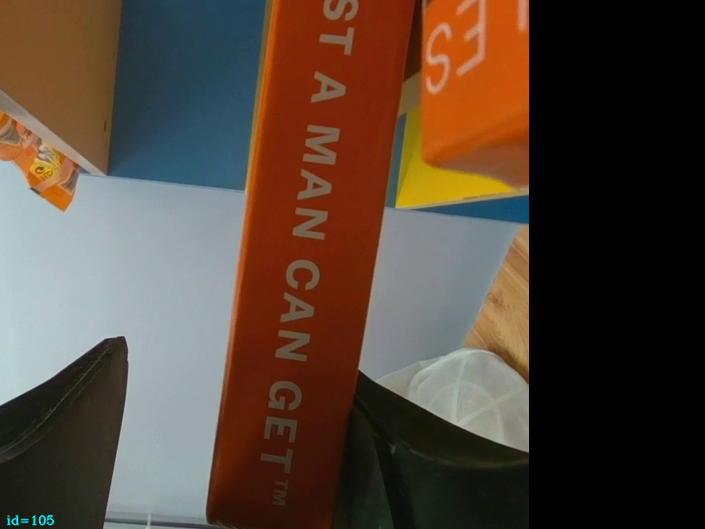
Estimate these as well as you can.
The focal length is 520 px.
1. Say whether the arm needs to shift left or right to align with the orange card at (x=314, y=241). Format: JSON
{"value": "right"}
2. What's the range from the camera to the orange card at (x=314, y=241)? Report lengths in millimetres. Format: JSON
{"value_mm": 91}
